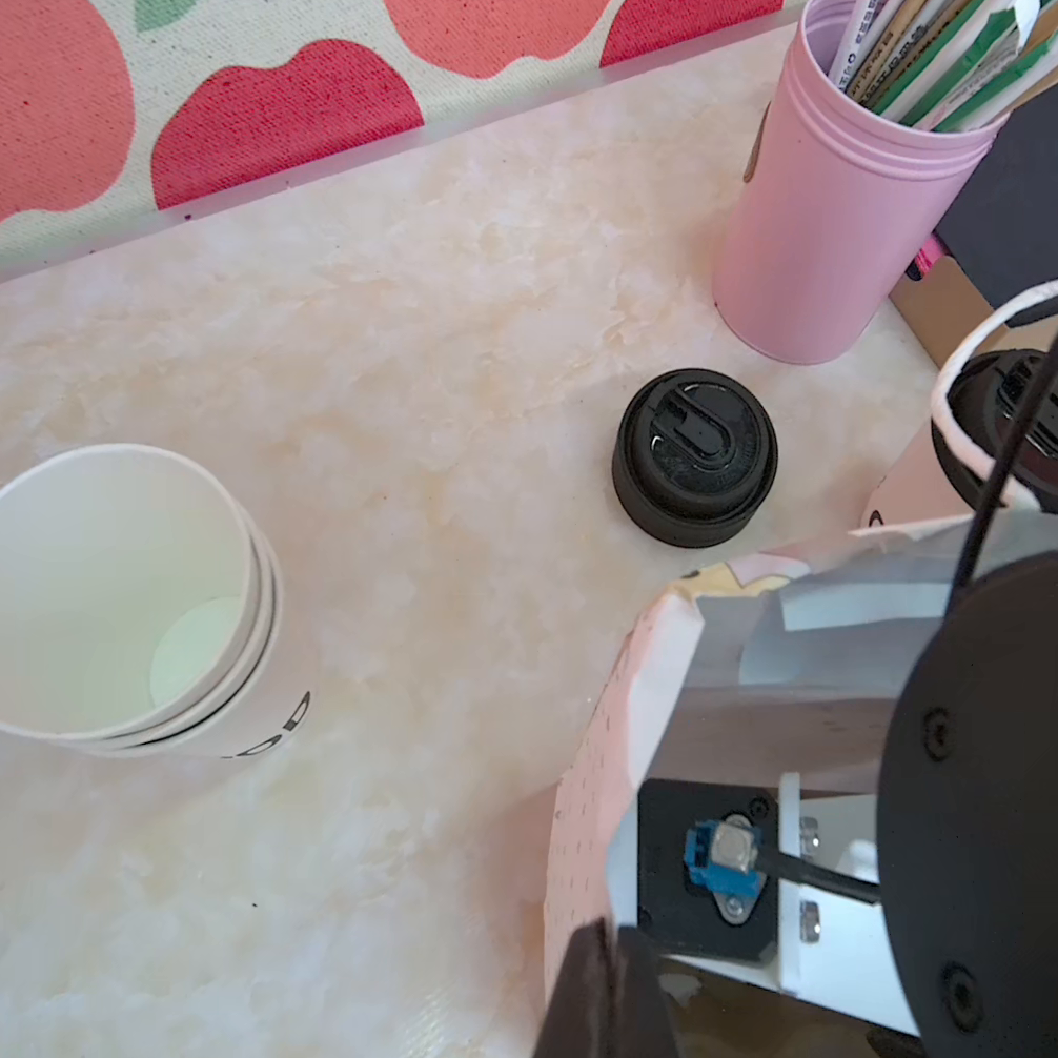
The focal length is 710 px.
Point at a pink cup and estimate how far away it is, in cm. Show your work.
Position in the image: (855, 185)
Edge pixels: (764, 133), (921, 243)
Size in pixels = sqrt((921 - 764)**2 + (243 - 133)**2) = 192 px
Physical size ~ 9.9 cm
Distance = focal length * physical size / size in pixels = 710 * 9.9 / 192 = 36.6 cm
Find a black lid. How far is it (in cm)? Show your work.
Position in the image: (694, 444)
Edge pixels: (645, 529), (741, 385)
Size in pixels = sqrt((741 - 645)**2 + (529 - 385)**2) = 173 px
Physical size ~ 9.2 cm
Distance = focal length * physical size / size in pixels = 710 * 9.2 / 173 = 37.8 cm
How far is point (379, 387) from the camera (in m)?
0.41
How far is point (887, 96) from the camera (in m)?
0.36
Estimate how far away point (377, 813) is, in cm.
33.4
